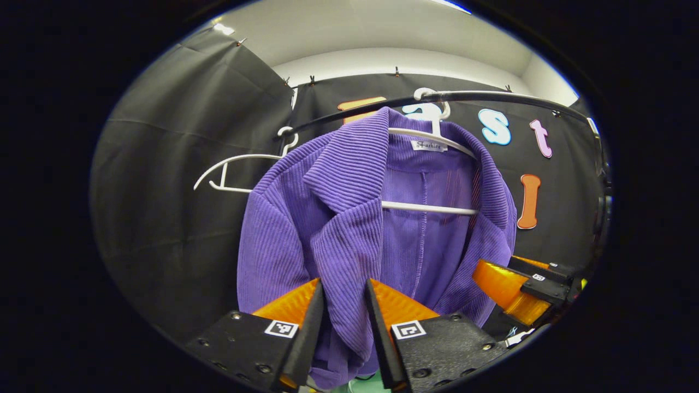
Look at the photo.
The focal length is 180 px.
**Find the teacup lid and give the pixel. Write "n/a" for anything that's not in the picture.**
n/a

